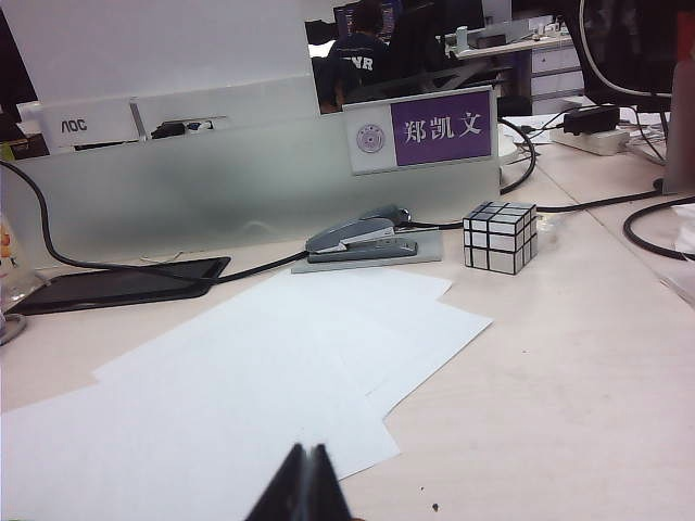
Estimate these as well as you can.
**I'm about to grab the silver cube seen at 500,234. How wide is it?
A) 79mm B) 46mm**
A

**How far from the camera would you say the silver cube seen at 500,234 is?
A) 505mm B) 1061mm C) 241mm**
A

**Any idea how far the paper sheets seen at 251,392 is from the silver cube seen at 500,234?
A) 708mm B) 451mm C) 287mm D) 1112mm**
C

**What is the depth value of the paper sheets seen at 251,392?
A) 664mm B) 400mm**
B

